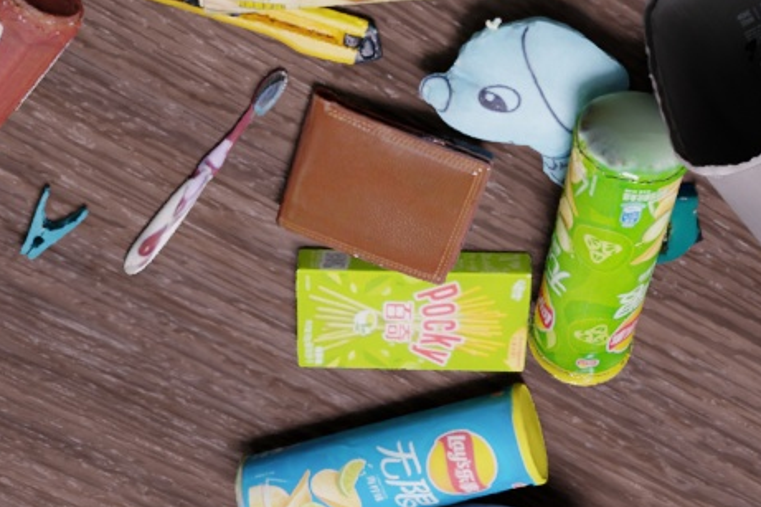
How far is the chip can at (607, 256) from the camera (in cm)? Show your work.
Edges: (644, 92), (578, 386)
True size parallel to the image plane ≈ 18.8 cm
Apparent size = sqrt((644 - 578)^2 + (386 - 92)^2) = 301 px
Focal length ≈ 1510 px
Depth = focal length * true size / apparent size = 1510 * 18.8 / 301 = 94.3 cm
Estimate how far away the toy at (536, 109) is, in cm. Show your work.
Edges: (421, 79), (563, 181)
True size parallel to the image plane ≈ 10.8 cm
Apparent size = sqrt((563 - 421)^2 + (181 - 79)^2) = 175 px
Depth = focal length * true size / apparent size = 1510 * 10.8 / 175 = 93.2 cm
